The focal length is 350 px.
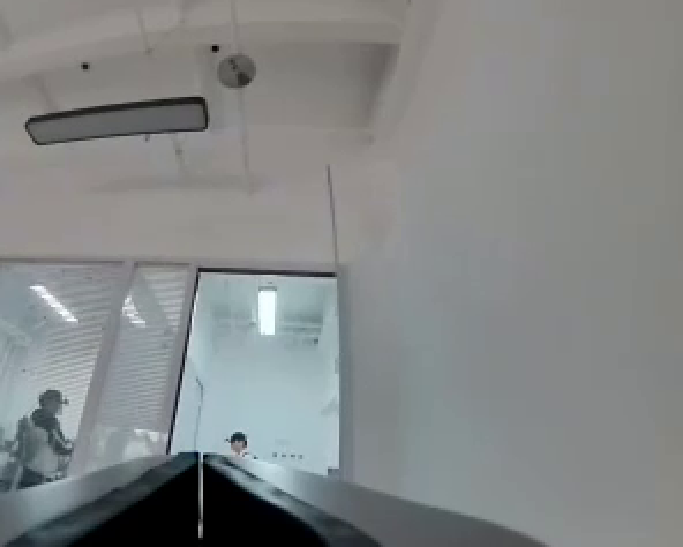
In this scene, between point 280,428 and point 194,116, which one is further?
point 280,428

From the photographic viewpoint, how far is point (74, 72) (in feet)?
6.52

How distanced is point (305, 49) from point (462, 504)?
9.162 ft

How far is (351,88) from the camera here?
270.1 cm

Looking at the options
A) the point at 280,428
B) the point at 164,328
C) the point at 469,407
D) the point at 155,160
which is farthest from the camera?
the point at 280,428

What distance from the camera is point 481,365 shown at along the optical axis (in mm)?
1356

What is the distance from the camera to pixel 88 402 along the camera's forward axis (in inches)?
58.60

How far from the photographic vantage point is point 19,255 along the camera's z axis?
1.82 metres

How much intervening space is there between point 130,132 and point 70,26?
114.4cm

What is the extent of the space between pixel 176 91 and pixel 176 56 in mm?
311

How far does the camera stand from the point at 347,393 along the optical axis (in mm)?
1853

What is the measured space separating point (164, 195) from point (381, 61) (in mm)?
1933

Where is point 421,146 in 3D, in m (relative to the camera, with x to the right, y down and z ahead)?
(0.503, -0.752, 2.151)

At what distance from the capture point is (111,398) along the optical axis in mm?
1547

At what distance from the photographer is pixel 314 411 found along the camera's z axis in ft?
15.12

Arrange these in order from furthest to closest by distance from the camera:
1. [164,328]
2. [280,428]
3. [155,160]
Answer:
[280,428] → [155,160] → [164,328]

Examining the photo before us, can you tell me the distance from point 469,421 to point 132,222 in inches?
91.35

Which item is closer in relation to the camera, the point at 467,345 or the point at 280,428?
the point at 467,345

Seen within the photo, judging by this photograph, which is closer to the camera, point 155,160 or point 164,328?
point 164,328

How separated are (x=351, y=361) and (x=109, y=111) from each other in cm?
195.6

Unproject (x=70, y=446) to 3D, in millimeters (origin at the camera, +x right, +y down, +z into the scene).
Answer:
(-1363, 960, 1344)

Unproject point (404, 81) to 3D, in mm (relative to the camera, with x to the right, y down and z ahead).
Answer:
(505, -1315, 2392)

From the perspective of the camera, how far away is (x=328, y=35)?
207.3 cm
